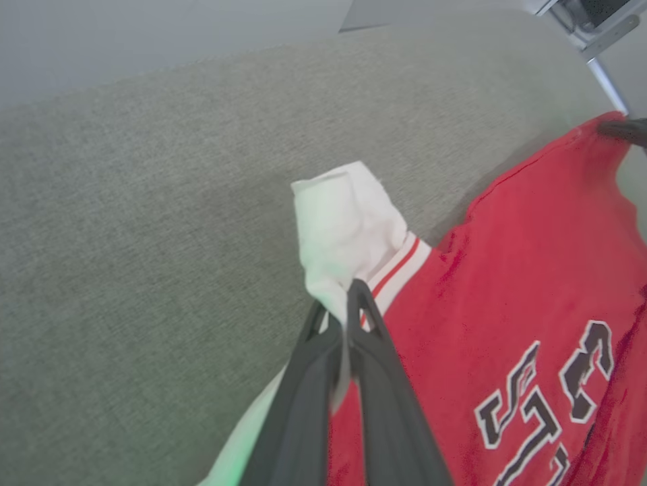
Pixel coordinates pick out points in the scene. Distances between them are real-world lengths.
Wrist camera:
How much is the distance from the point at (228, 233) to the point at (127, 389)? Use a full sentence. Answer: The estimated distance from the point at (127, 389) to the point at (228, 233) is 3.1 inches.
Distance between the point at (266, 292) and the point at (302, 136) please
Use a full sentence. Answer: The direct distance between the point at (266, 292) and the point at (302, 136) works out to 3.7 inches.
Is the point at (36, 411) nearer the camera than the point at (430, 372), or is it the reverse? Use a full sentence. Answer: In the comparison between the point at (36, 411) and the point at (430, 372), the closer to the camera is the point at (36, 411).
